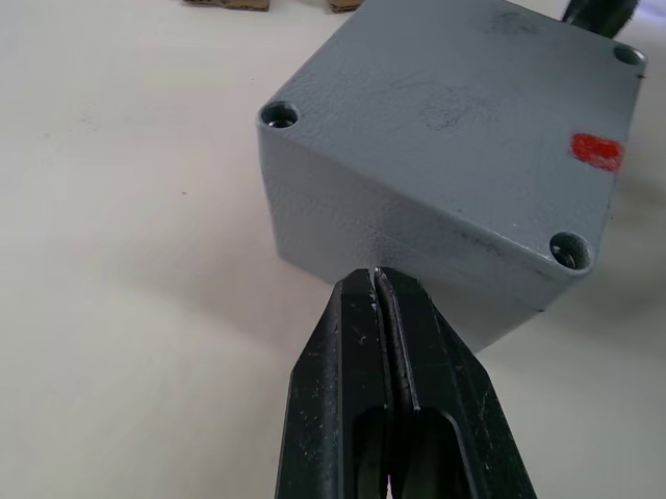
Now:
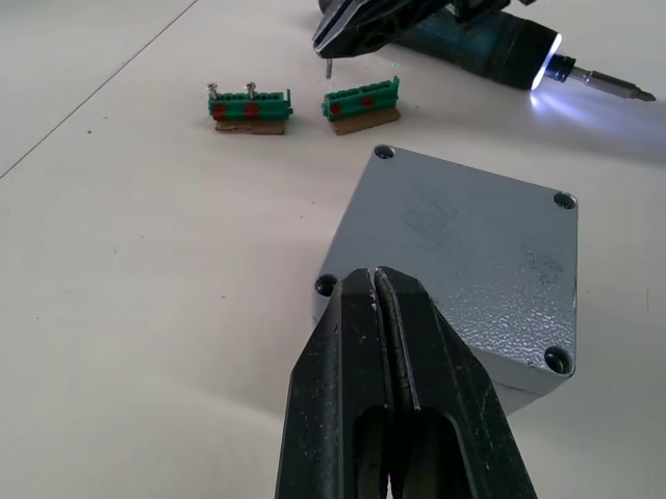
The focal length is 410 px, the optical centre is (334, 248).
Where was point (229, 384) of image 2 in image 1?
[192, 295]
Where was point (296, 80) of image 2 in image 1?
out of view
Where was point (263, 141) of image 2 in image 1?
[242, 17]
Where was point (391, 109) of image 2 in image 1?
out of view
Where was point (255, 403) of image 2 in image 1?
[225, 319]
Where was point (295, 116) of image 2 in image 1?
out of view
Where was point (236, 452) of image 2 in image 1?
[200, 378]
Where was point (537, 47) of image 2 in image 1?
out of view
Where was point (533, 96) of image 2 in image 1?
out of view
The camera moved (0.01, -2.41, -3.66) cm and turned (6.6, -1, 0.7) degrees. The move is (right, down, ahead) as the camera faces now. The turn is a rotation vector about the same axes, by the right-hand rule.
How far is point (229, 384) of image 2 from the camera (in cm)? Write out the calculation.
In image 1: (192, 295)
Lens distortion: small
Without the rotation = (192, 295) rotated by (-6.6, 1, -0.7) degrees = (198, 345)
Parallax in y = 345 - 384 = -39 px
Pixels from centre = 345 - 248 = 97 px
Depth = (focal length * move down - pixels from centre * move ahead) / parallax = (410 * (-2.41) - 97 * (-3.66)) / (-39) = (-988.1 - (-355.02)) / (-39) = -633.08 / (-39) = 16.2 cm
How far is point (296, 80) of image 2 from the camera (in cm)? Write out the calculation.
In image 1: out of view, so can't triangulate
Depth ~ 27.6 cm
